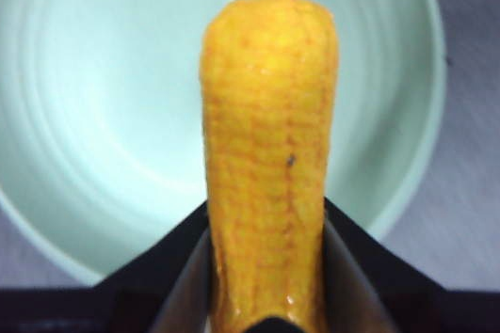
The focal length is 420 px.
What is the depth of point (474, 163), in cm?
21.9
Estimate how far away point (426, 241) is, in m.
0.23
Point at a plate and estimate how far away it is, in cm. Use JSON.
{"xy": [101, 90], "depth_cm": 20.2}
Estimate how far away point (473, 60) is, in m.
0.21
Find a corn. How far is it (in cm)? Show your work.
Location: (269, 157)
Endpoints: (206, 170), (326, 170)
Apparent span = 326 - 206 = 120 px
Real span ≈ 2.8 cm
Depth = focal length × real span / apparent span = 420 × 2.8 / 120 = 9.8 cm
